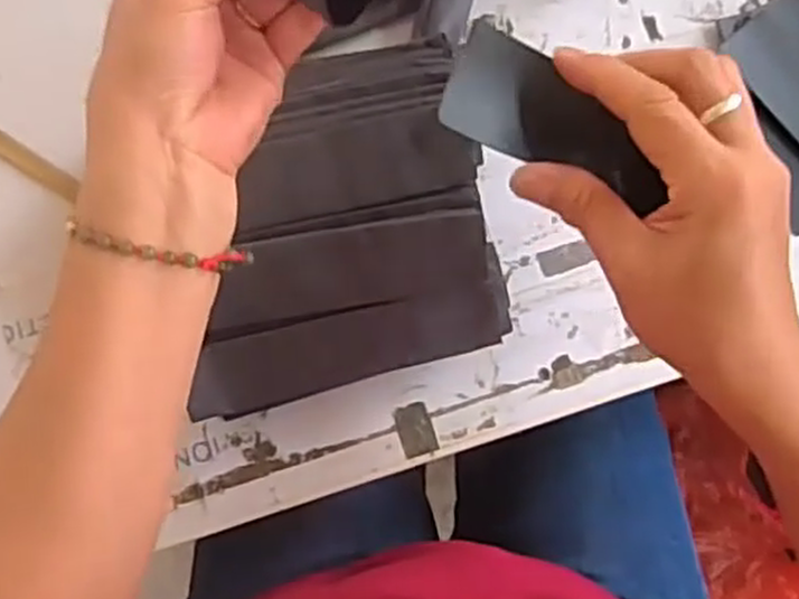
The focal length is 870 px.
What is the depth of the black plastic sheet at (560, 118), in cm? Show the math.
Opposite edges: (452, 65), (667, 199)
True size ≈ 10.2 cm
Size in the image = sqrt((667 - 452)^2 + (199 - 65)^2) = 253 px
Distance from the camera = focal length * true size / size in the image = 870 * 10.2 / 253 = 35.1 cm
